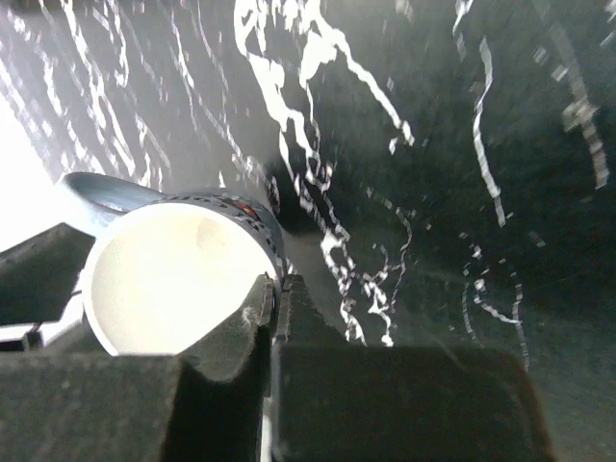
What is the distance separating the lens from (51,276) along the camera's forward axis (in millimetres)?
218

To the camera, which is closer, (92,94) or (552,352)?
(552,352)

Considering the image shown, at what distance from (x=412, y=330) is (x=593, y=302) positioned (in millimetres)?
79

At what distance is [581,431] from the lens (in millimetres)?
149

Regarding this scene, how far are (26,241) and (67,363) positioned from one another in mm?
212

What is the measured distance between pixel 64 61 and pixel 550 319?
0.372 metres

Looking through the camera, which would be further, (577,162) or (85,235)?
(85,235)

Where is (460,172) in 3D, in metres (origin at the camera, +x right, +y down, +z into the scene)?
(0.048, -0.018, 0.133)

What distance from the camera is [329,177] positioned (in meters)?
0.177

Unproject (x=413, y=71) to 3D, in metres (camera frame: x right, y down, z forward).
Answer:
(0.032, -0.048, 0.127)

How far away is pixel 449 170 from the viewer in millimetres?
136

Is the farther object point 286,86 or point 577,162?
point 286,86

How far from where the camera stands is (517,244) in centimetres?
13.1

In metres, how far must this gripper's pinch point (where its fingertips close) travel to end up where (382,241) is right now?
0.050

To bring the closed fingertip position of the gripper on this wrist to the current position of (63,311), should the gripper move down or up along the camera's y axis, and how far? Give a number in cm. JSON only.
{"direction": "down", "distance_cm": 2.8}

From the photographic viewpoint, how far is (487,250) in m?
0.140

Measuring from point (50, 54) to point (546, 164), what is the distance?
1.255 feet

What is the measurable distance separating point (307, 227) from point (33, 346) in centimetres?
17.1

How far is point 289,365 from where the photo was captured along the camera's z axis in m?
0.037

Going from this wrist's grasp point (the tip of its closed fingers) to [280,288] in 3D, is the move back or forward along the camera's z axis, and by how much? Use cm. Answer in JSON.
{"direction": "back", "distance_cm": 1.9}

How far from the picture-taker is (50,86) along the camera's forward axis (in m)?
0.382

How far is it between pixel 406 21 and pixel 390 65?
1.4cm

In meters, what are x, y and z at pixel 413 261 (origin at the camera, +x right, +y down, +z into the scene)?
(0.042, 0.012, 0.167)

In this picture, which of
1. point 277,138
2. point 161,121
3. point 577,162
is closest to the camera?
point 577,162

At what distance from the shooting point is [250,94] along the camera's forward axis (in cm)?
18.6

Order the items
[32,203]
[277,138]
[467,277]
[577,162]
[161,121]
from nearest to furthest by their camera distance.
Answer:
[577,162] → [467,277] → [277,138] → [161,121] → [32,203]

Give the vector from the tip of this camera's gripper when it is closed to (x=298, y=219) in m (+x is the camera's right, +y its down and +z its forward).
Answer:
(0.005, -0.025, 0.059)
